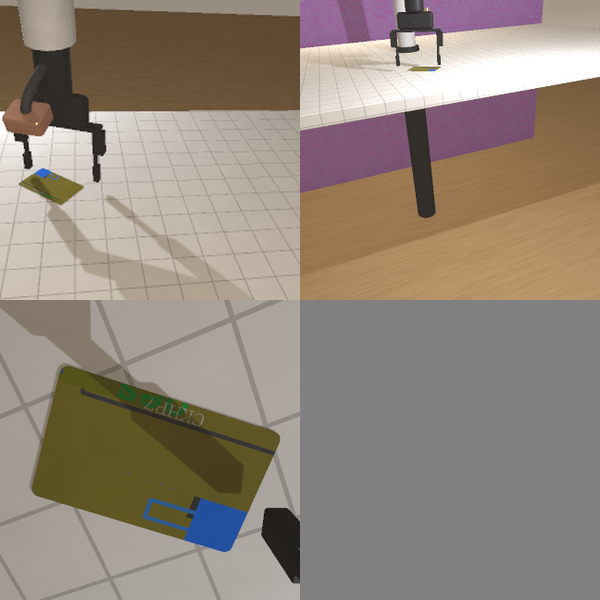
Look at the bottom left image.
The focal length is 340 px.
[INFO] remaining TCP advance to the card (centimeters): 1.3
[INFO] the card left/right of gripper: right
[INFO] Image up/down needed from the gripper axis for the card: up
